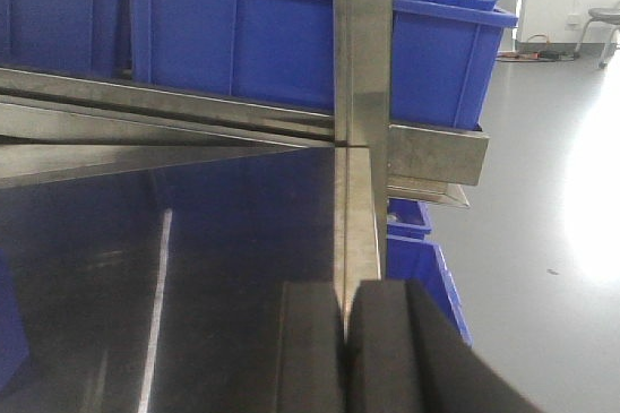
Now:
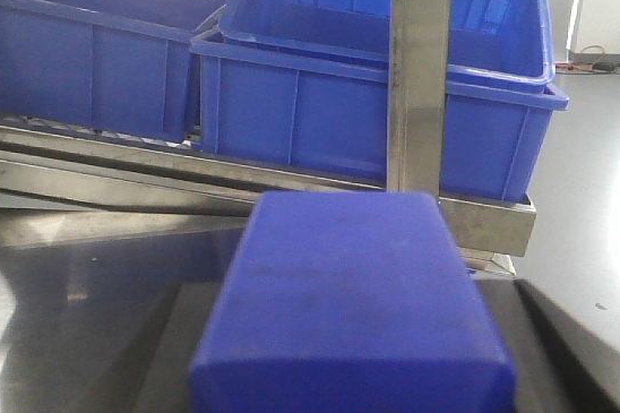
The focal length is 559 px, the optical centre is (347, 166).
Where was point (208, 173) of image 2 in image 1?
[141, 105]
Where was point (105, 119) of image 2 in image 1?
[26, 52]
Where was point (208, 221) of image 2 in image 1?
[142, 150]
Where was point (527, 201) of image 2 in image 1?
[479, 129]
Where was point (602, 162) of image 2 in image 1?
[550, 141]
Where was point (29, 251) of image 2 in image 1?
out of view
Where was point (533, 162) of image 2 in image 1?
[484, 86]
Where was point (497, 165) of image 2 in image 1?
[448, 90]
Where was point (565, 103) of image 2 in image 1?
[515, 17]
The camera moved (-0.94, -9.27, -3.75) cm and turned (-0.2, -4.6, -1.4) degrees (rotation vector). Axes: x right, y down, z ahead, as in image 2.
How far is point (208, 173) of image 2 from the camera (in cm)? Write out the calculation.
Same point in image 1: (141, 105)
Lens distortion: small
Corrected for the turn = (141, 105) rotated by (0.2, 4.6, 1.4) degrees = (192, 100)
Parallax in y = 100 - 173 = -73 px
Pixels from centre = 100 - 166 = -66 px
Depth = (focal length · move down - pixels from centre · move ahead) / parallax = (559 · (-9.27) - (-66) · (-3.75)) / (-73) = (-5181.93 - 247.5) / (-73) = -5429.43 / (-73) = 74.4 cm
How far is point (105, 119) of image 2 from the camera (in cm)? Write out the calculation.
Same point in image 1: (26, 52)
Lens distortion: small
Corrected for the turn = (26, 52) rotated by (0.2, 4.6, 1.4) degrees = (86, 48)
Parallax in y = 48 - 119 = -71 px
Pixels from centre = 48 - 166 = -118 px
Depth = (focal length · move down - pixels from centre · move ahead) / parallax = (559 · (-9.27) - (-118) · (-3.75)) / (-71) = (-5181.93 - 442.5) / (-71) = -5624.43 / (-71) = 79.2 cm
